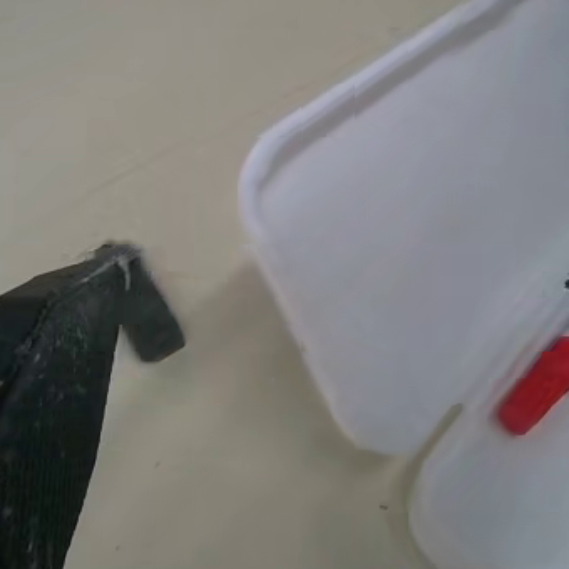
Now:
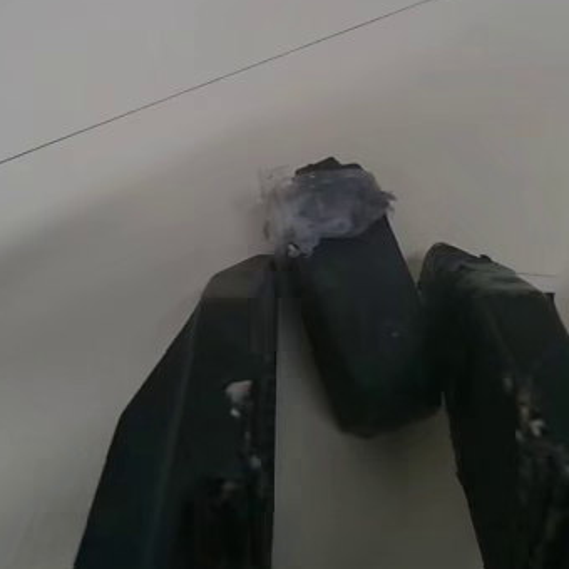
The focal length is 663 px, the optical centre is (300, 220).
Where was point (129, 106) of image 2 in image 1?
[13, 235]
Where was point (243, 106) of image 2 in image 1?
[78, 224]
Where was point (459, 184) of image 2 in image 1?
[200, 242]
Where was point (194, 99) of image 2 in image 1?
[50, 225]
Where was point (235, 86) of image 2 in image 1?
[72, 214]
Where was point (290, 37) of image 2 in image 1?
[104, 183]
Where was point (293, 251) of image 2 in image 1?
[92, 279]
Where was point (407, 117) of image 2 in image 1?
[172, 214]
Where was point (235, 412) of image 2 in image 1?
on the gripper
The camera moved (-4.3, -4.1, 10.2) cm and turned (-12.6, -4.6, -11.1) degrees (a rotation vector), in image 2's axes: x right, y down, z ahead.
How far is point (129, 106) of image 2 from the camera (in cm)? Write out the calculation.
Match in image 1: (13, 235)
Lens distortion: small
With the camera's turn undone = (13, 235) rotated by (12.6, 4.6, 11.1) degrees = (84, 39)
Shift in y = 39 - 106 = -67 px
Pixels from centre = 39 - 220 = -181 px
Depth = (focal length × move down - pixels from centre × move ahead) / shift = (663 × (-4.1) - (-181) × 10.2) / (-67) = (-2718.3 - (-1846.2)) / (-67) = -872.1 / (-67) = 13.0 cm
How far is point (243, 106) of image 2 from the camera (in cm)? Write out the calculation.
Match in image 1: (78, 224)
Lens distortion: small
With the camera's turn undone = (78, 224) rotated by (12.6, 4.6, 11.1) degrees = (148, 40)
Shift in x = 148 - 243 = -95 px
Pixels from centre = 148 - 300 = -152 px
Depth = (focal length × move right - pixels from centre × move ahead) / shift = (663 × (-4.3) - (-152) × 10.2) / (-95) = (-2850.9 - (-1550.4)) / (-95) = -1300.5 / (-95) = 13.7 cm
